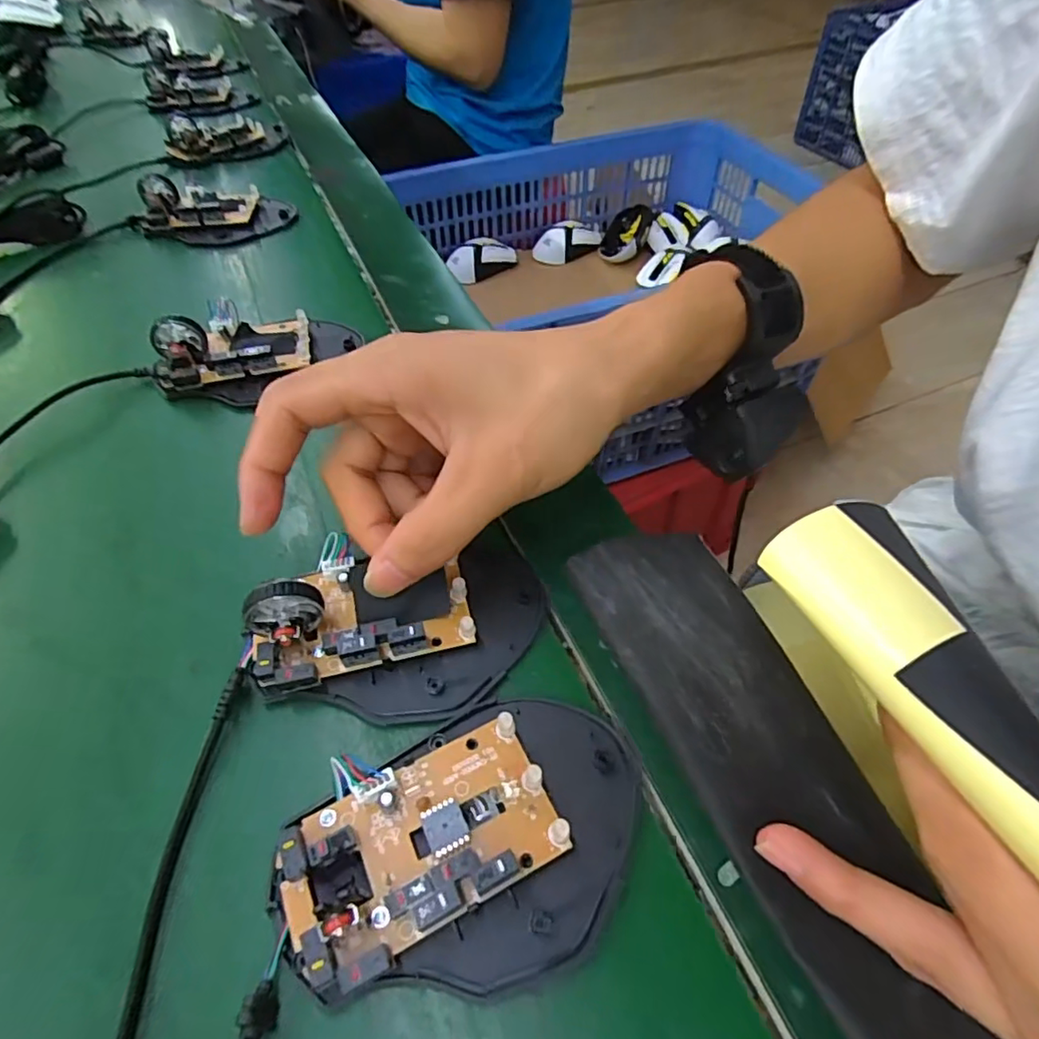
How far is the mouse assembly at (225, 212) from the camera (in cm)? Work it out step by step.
Edges: (139, 195), (298, 217)
True size: about 11.8 cm
Size in pixels = sqrt((298 - 139)^2 + (217 - 195)^2) = 161 px
Focal length: about 590 px
Distance = focal length * true size / size in pixels = 590 * 11.8 / 161 = 43.2 cm
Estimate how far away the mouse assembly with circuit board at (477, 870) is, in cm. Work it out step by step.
Edges: (296, 973), (634, 762)
True size: about 11.7 cm
Size in pixels = sqrt((634 - 296)^2 + (973 - 762)^2) = 398 px
Distance = focal length * true size / size in pixels = 590 * 11.7 / 398 = 17.3 cm
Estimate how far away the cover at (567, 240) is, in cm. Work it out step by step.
Edges: (532, 258), (595, 226)
True size: about 11.2 cm
Size in pixels = sqrt((595 - 532)^2 + (258 - 226)^2) = 71 px
Distance = focal length * true size / size in pixels = 590 * 11.2 / 71 = 93.1 cm
